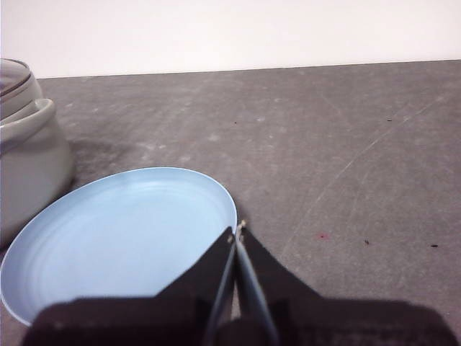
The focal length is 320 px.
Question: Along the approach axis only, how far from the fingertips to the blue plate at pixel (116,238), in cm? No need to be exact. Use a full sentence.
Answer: Measured along the approach axis, the fingertips are short of the blue plate at pixel (116,238) by 15 centimeters.

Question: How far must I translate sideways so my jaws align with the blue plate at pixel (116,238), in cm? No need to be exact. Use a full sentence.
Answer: Lining my fingers up with the blue plate at pixel (116,238) takes a sideways move of 11 centimeters to the left.

